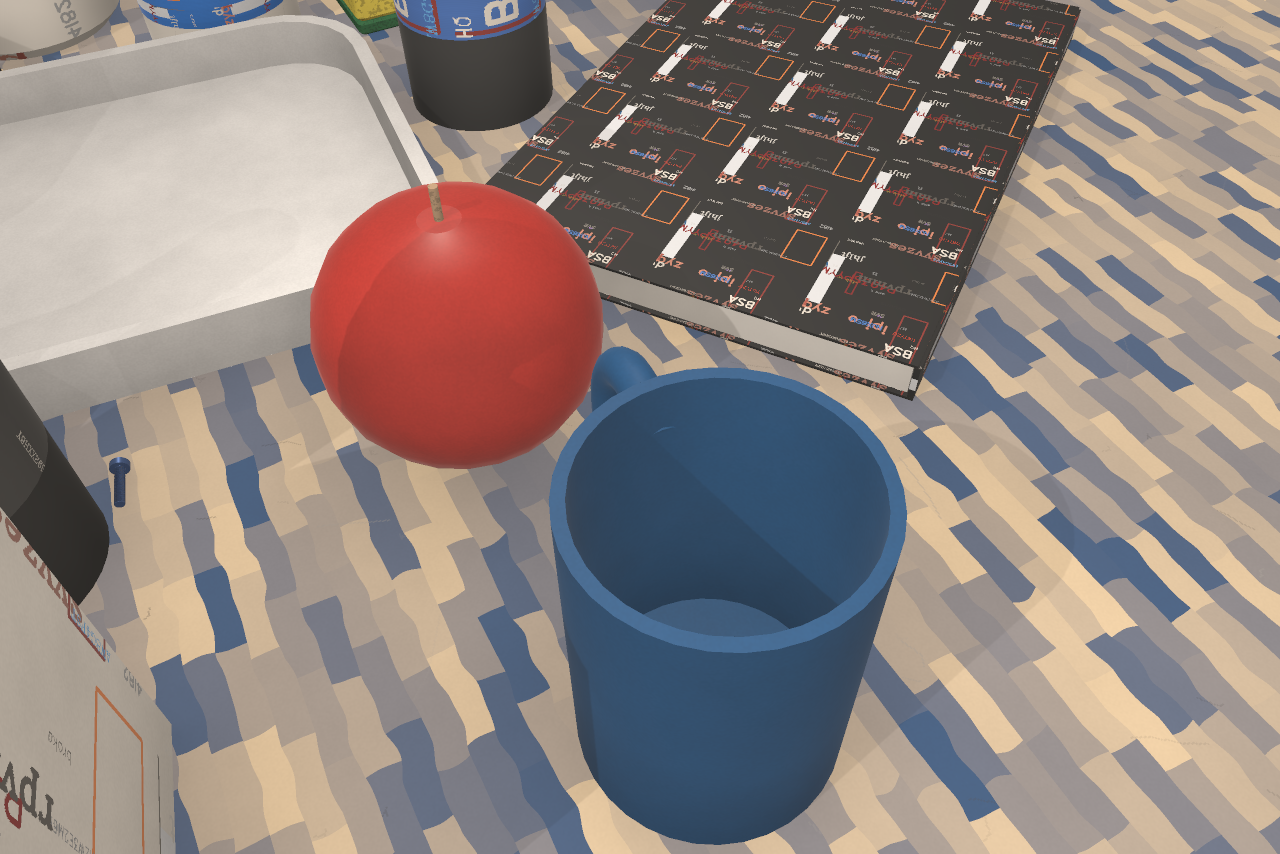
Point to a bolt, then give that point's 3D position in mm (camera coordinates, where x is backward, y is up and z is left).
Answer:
(119, 473), at (-307, -14, 153)

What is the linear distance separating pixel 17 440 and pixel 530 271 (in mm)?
130

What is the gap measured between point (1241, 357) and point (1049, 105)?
5.97 inches

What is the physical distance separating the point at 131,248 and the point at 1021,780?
0.338 metres

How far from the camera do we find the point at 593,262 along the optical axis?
35.1cm

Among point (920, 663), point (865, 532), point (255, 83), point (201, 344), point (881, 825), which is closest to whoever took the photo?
point (865, 532)

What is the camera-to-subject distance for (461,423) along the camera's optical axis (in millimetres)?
268

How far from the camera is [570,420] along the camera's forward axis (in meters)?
0.324

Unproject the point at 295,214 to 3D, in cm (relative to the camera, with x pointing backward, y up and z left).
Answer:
(-38.9, 7.9, 12.9)

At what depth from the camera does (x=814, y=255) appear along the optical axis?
1.154 feet

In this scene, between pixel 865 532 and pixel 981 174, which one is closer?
pixel 865 532

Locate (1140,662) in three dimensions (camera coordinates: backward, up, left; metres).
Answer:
(-0.267, -0.060, -0.128)

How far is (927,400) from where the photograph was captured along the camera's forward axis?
32.8cm

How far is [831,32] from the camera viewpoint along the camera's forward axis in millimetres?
450

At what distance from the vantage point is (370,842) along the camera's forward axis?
239 mm

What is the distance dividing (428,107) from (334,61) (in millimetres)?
61

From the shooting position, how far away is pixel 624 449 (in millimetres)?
219

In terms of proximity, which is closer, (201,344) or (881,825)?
(881,825)
